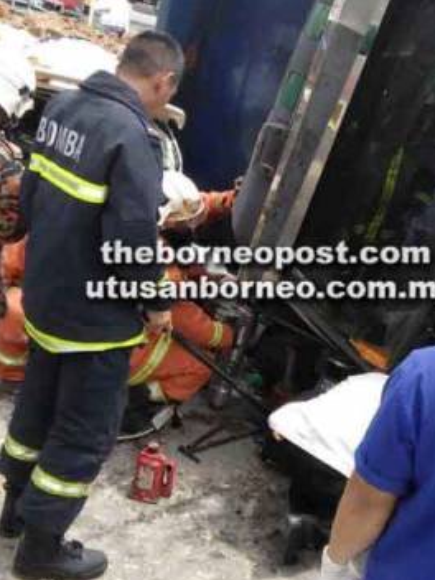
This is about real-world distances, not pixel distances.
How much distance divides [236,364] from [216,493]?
2.37 feet

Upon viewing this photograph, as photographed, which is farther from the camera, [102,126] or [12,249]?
[12,249]

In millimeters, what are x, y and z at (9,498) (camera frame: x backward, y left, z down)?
(-2818, 699, 702)

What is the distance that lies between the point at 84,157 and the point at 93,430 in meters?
0.84

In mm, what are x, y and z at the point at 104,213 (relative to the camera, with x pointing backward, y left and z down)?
(-2381, 324, -222)

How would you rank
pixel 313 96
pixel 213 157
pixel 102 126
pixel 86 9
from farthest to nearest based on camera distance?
pixel 86 9
pixel 213 157
pixel 313 96
pixel 102 126

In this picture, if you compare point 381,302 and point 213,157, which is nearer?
point 381,302

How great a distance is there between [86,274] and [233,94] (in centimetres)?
298

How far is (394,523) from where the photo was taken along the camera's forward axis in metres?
1.47

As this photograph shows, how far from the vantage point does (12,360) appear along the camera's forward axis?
11.5ft

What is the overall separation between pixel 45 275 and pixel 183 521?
3.80 feet

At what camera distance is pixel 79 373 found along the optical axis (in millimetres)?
2524

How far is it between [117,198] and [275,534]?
1489 millimetres

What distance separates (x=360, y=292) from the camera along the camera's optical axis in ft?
11.9

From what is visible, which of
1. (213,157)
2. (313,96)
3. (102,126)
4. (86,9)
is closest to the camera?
(102,126)

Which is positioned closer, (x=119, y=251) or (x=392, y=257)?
(x=119, y=251)

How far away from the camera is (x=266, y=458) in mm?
3553

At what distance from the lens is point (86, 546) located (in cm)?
286

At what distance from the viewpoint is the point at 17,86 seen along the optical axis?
107 inches

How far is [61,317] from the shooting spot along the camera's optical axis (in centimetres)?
247

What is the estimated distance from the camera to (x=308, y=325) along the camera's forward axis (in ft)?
11.8

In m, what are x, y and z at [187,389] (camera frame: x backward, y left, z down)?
(-3.69, 0.13, 0.45)

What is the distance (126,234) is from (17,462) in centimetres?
92
